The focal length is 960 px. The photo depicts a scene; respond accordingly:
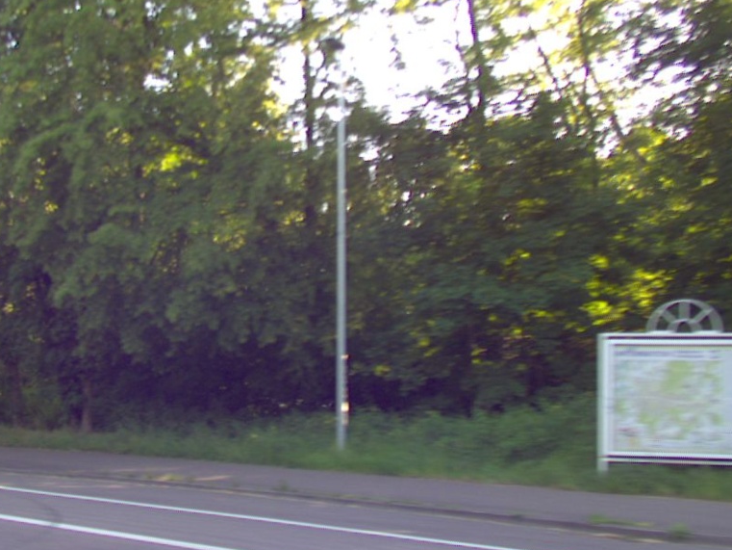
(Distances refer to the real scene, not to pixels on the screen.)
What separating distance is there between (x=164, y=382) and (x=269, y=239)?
7.22m

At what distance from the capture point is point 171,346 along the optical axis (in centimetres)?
2358

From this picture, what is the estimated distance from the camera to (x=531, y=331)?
25.3 meters

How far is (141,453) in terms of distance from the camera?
2253 cm

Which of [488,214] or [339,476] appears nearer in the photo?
[339,476]

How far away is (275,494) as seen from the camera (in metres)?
15.8

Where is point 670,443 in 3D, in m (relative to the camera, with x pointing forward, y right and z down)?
(16.90, 4.78, 2.69)

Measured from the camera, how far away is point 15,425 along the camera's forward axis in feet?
96.1

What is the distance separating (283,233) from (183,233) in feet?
7.76

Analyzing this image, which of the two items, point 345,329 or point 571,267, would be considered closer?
point 571,267

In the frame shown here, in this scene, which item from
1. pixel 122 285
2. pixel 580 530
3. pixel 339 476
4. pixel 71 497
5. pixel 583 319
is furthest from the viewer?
pixel 583 319

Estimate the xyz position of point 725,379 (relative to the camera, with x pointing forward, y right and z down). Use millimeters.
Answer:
(16980, 5572, 1673)

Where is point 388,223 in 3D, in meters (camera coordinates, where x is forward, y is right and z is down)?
(23.90, 0.44, -1.18)

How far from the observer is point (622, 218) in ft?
69.3

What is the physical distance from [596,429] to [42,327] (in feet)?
49.8

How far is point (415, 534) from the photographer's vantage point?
1139cm

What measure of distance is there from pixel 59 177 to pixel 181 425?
23.1 feet

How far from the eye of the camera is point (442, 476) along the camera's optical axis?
18238mm

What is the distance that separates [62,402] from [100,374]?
4.51m

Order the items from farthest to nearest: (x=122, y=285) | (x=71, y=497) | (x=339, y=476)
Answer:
(x=122, y=285) → (x=339, y=476) → (x=71, y=497)

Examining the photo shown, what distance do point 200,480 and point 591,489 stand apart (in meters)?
6.63

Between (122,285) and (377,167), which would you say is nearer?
(122,285)

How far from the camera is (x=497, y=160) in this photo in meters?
22.2
